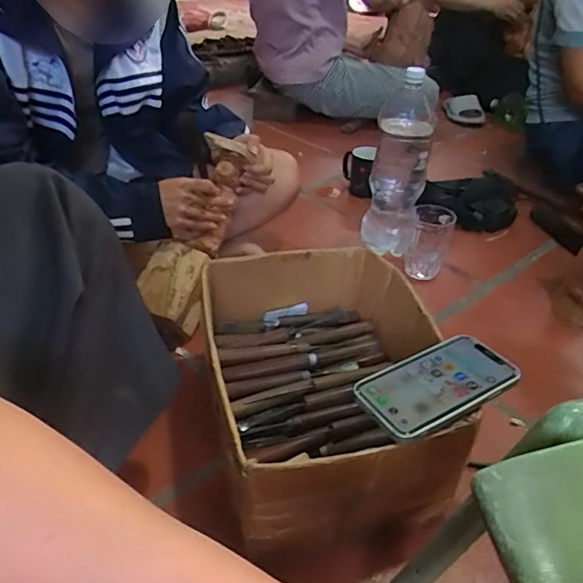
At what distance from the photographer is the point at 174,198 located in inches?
28.16

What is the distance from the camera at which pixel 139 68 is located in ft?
2.78

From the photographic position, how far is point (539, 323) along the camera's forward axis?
0.85 metres

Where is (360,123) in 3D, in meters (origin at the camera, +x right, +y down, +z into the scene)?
(0.219, -0.533, 1.620)

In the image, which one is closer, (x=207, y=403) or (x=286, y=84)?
(x=207, y=403)

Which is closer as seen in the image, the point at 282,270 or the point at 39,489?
the point at 39,489

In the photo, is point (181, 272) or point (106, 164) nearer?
point (181, 272)

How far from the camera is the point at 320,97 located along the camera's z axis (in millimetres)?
1636

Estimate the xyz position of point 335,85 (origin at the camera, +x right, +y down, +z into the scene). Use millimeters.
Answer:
(139, -653, 1618)

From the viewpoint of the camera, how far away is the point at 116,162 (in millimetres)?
873

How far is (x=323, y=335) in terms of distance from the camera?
27.85 inches

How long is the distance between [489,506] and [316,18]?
1643 millimetres

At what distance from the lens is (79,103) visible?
0.81 m

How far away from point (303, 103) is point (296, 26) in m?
0.23

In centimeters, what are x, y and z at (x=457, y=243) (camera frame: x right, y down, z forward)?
(34.9, -10.1, 107.1)

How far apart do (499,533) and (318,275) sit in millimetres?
470

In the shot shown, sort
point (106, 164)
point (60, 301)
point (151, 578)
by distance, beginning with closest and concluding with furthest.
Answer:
point (151, 578) → point (60, 301) → point (106, 164)

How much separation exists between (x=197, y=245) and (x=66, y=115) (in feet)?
0.94

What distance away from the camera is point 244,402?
602mm

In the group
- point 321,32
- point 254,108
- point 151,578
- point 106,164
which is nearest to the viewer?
point 151,578

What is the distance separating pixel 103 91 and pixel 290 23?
2.966ft

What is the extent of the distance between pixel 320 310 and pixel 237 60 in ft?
5.41

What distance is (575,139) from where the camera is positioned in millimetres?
1200
